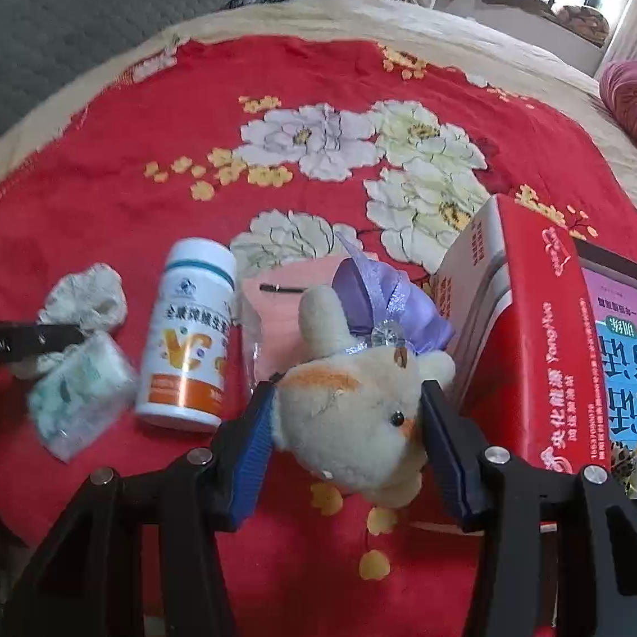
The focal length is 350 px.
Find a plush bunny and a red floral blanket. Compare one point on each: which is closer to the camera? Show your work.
Plush bunny: at (345, 412), depth: about 9.7 cm
Red floral blanket: at (264, 146), depth: about 32.3 cm
Comparison: 9.7 < 32.3
Closer to the camera: plush bunny
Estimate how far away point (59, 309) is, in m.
0.173
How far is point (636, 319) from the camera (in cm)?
25.7
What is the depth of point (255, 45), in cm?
46.9
